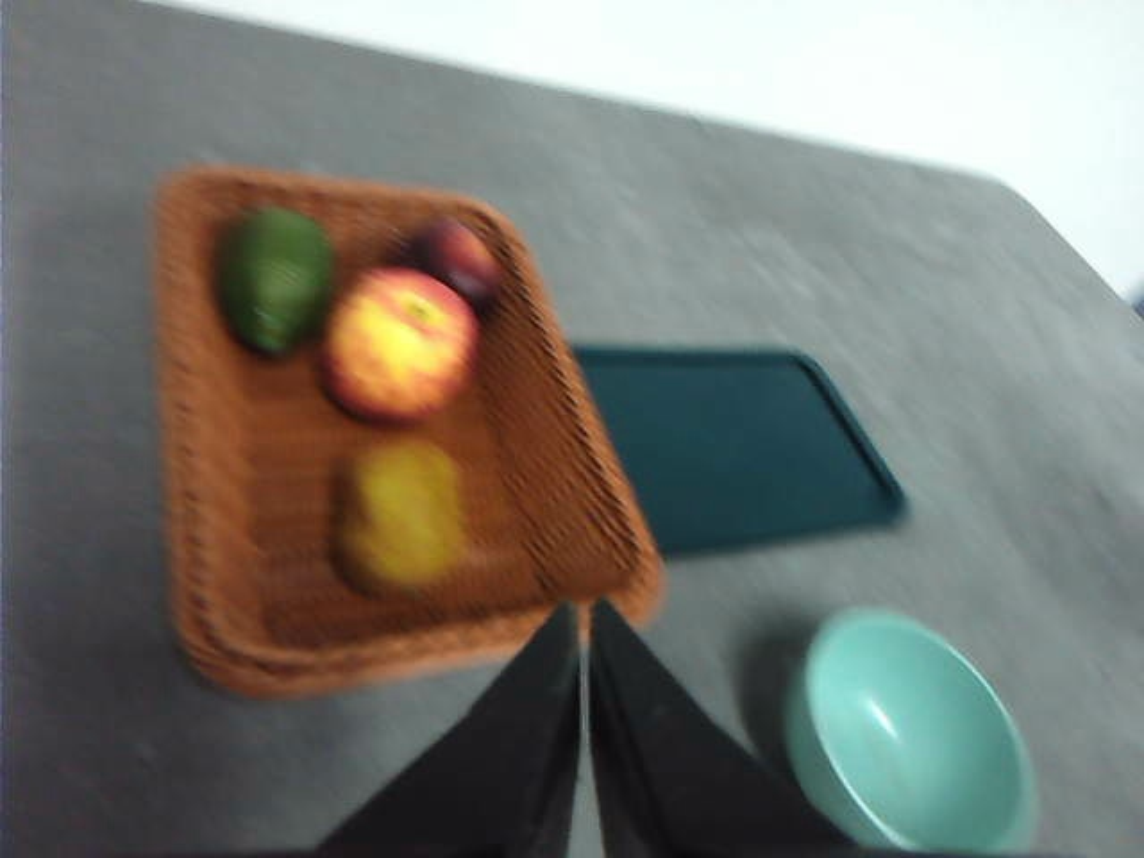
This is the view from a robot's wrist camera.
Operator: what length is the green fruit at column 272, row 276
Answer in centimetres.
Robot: 7.5 cm
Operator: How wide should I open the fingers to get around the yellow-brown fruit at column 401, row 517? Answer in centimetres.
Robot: 4.9 cm
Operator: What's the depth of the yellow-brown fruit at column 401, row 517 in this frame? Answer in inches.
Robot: 13.3 in
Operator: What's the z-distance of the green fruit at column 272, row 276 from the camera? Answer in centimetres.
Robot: 39.2 cm
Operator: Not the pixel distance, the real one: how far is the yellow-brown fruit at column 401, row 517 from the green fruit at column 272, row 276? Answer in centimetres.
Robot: 14.3 cm
